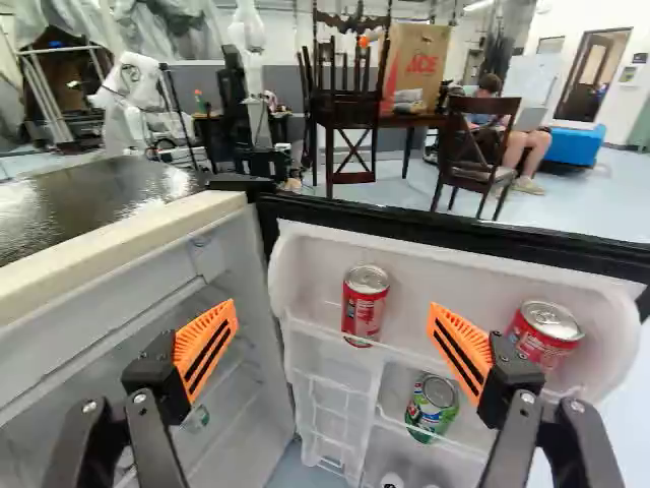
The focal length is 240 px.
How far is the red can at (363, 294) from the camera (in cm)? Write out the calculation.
Real size: about 9.0 cm
Endpoints: (356, 334), (370, 265)
Size in pixels = sqrt((370 - 356)^2 + (334 - 265)^2) = 70 px
Depth = focal length * real size / size in pixels = 240 * 9.0 / 70 = 30.9 cm
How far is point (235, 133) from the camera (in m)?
2.358
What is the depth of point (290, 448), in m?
0.742
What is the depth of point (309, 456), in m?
0.650
